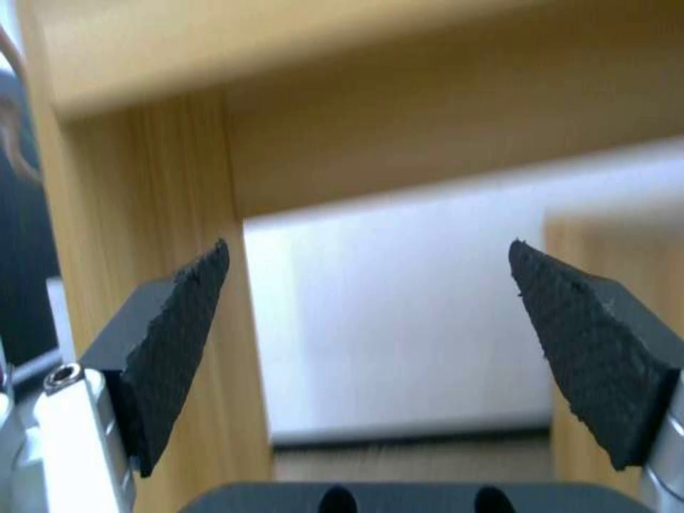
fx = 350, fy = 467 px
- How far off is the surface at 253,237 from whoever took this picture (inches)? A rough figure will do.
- 40 in
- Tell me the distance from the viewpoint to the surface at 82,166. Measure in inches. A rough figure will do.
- 14 in
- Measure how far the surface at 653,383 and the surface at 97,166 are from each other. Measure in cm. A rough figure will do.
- 47 cm
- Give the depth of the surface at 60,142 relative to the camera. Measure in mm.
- 345 mm
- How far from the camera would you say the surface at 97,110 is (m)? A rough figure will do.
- 0.38 m
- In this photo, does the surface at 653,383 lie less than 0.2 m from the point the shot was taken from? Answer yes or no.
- yes
